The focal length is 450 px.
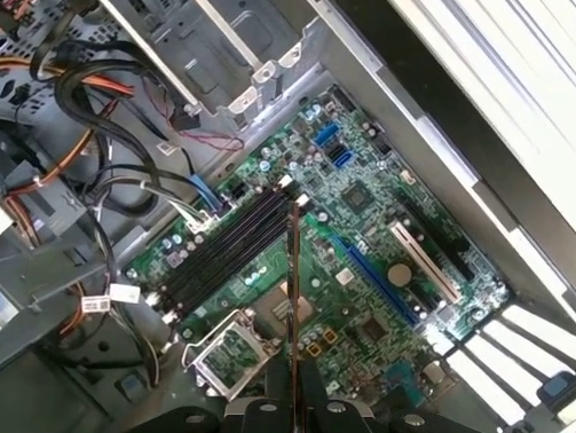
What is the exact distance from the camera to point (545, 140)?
15.91 inches

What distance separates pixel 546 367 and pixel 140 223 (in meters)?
0.332

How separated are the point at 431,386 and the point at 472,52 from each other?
283 millimetres

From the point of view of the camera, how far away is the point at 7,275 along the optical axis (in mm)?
254

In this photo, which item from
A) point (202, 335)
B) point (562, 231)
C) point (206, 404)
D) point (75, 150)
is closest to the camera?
point (562, 231)

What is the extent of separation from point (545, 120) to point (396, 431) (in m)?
0.378

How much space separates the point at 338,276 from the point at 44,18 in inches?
11.45

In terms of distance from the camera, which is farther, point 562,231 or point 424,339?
point 424,339

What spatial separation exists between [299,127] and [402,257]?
0.141 meters

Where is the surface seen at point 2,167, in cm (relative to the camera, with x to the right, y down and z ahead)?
(-21.6, -3.7, 32.9)

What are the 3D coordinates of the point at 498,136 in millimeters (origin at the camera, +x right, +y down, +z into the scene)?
(104, -39, 231)

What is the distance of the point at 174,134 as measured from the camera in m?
0.381

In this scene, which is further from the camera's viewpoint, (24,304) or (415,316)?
(415,316)

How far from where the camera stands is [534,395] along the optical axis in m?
0.303

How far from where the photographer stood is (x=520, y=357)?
0.340 m

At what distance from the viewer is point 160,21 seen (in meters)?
0.375

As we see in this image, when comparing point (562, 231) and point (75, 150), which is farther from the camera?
point (75, 150)

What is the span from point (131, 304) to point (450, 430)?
33.8 centimetres

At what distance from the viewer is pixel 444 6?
0.390 m

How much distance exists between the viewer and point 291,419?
113 millimetres

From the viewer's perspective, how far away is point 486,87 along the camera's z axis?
39.8 cm

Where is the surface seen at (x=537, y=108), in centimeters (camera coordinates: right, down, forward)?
(21.3, -9.2, 40.2)

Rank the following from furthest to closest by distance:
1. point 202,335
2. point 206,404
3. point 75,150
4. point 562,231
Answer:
point 202,335, point 206,404, point 75,150, point 562,231
